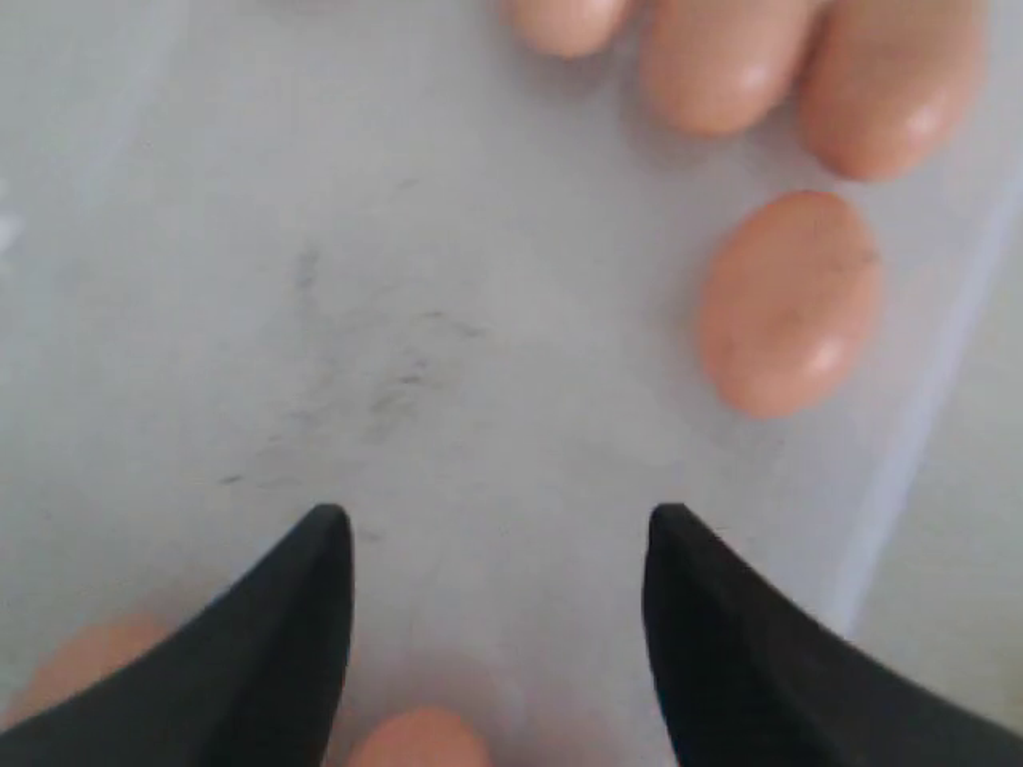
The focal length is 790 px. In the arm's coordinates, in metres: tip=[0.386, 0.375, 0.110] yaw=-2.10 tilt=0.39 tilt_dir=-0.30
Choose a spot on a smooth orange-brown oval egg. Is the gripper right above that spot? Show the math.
Smooth orange-brown oval egg: pixel (723, 59)
Where the gripper would land: (533, 469)
Error right in the image ≈ 0.044 m
Error up in the image ≈ 0.102 m
Image right, in the arm's axes = (cos(yaw), sin(yaw)) = (cos(-2.10), sin(-2.10)) = (-0.505, -0.863)
Image up, in the arm's axes = (-sin(yaw), cos(yaw)) = (0.863, -0.505)
Move = error right × image right + error up × image up = 0.044 × (-0.505, -0.863) + 0.102 × (0.863, -0.505) = (0.066, -0.089) m
New position = tip + move = (0.386, 0.375) + (0.066, -0.089) = (0.452, 0.286) m
Distance to move = √(0.066² + (-0.089)²) = 0.111 m
Lined up (within 0.02 m)? 0.111 ≥ 0.02, so no
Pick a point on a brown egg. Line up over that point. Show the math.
Brown egg: pixel (790, 302)
Where the gripper would land: (533, 469)
Error right in the image ≈ 0.061 m
Error up in the image ≈ 0.046 m
Image right, in the arm's axes = (cos(yaw), sin(yaw)) = (cos(-2.10), sin(-2.10)) = (-0.505, -0.863)
Image up, in the arm's axes = (-sin(yaw), cos(yaw)) = (0.863, -0.505)
Move = error right × image right + error up × image up = 0.061 × (-0.505, -0.863) + 0.046 × (0.863, -0.505) = (0.009, -0.076) m
New position = tip + move = (0.386, 0.375) + (0.009, -0.076) = (0.395, 0.299) m
Distance to move = √(0.009² + (-0.076)²) = 0.077 m
Lined up before moving (within 0.02 m)? 0.077 ≥ 0.02, so no
